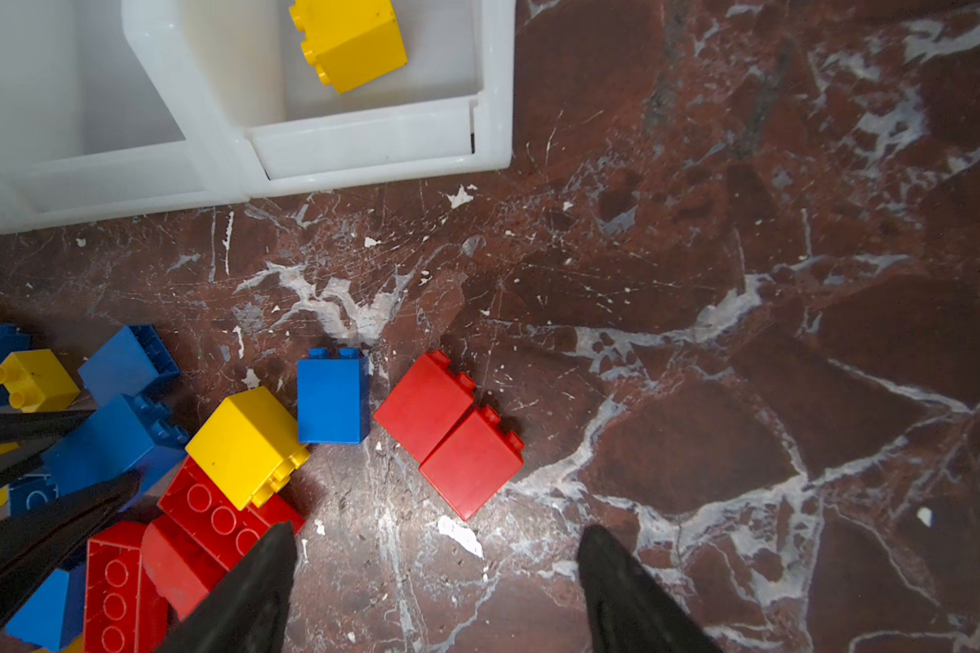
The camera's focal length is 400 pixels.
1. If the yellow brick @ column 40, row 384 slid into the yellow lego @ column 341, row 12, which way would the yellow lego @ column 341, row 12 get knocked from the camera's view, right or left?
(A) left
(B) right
(B)
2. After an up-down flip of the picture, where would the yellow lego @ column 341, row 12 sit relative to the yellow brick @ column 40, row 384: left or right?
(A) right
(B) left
(A)
